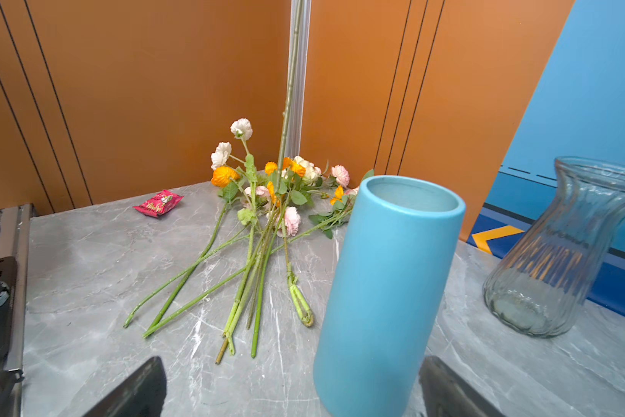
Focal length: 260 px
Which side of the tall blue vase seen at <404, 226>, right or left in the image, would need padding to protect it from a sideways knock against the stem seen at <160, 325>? left
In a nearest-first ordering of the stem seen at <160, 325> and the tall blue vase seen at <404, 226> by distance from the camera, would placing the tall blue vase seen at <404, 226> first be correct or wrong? correct
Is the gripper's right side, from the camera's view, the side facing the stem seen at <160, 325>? no
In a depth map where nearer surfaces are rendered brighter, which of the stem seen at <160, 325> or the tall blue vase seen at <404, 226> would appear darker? the stem
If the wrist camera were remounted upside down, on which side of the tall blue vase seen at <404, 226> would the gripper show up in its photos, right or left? right
